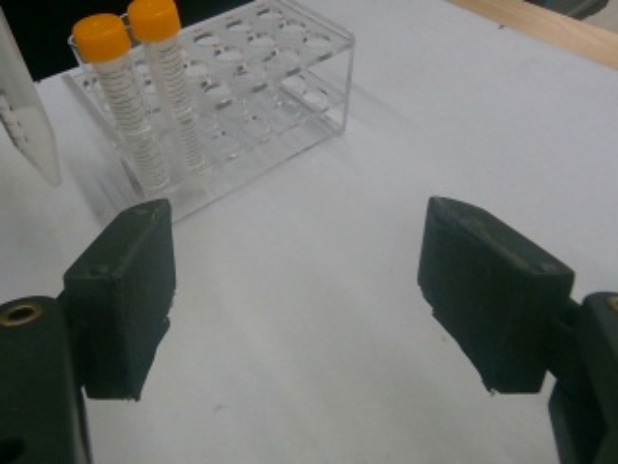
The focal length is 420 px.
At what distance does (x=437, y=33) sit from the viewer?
394 mm

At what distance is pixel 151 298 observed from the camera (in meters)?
0.080

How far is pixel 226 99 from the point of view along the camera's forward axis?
0.221 m

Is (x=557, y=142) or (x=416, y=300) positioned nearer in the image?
(x=416, y=300)

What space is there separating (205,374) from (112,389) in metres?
0.134

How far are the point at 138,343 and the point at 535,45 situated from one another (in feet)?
1.385

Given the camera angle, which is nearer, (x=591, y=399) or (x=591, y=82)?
(x=591, y=399)

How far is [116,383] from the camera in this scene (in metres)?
0.070

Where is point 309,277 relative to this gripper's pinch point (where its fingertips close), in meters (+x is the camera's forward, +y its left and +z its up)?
(0.119, -0.002, -0.018)

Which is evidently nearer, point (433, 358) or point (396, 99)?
point (433, 358)

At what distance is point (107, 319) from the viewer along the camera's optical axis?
0.221ft

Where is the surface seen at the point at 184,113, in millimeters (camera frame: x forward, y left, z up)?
(212, 65, 62)

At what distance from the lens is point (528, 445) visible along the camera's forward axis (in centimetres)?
18.3

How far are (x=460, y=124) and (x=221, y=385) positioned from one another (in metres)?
0.244

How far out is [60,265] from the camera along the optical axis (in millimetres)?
232

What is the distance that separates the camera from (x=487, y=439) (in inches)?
7.25

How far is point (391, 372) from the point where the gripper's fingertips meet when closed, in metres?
0.113

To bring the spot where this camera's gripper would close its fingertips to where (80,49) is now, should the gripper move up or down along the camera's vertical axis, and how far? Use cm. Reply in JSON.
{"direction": "up", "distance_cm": 8.1}

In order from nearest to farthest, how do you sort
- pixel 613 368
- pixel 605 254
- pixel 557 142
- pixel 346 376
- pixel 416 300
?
pixel 613 368 < pixel 346 376 < pixel 416 300 < pixel 605 254 < pixel 557 142

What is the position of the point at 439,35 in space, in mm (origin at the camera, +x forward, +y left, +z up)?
(393, -117, 178)

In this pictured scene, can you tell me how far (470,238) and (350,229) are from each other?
0.547 feet

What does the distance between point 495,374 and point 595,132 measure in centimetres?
29.7

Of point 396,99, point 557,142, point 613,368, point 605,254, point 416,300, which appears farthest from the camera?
point 396,99

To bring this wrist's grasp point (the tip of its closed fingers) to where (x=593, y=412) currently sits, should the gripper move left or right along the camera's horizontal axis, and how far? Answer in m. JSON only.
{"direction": "right", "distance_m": 0.043}

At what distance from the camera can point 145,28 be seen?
0.168m

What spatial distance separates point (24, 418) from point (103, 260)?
0.030m

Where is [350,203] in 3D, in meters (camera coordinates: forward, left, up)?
(0.265, -0.025, 0.017)
